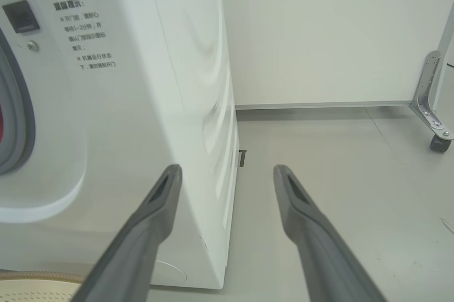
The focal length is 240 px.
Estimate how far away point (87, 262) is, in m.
0.38
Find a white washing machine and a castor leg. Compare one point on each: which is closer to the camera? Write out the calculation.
White washing machine: at (142, 121), depth ≈ 19.2 cm
Castor leg: at (438, 130), depth ≈ 60.8 cm
Depths: 19.2 < 60.8
Closer to the camera: white washing machine
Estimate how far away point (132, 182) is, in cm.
24.0
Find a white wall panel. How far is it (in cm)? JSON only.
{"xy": [318, 41], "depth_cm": 64.2}
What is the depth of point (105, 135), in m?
0.20
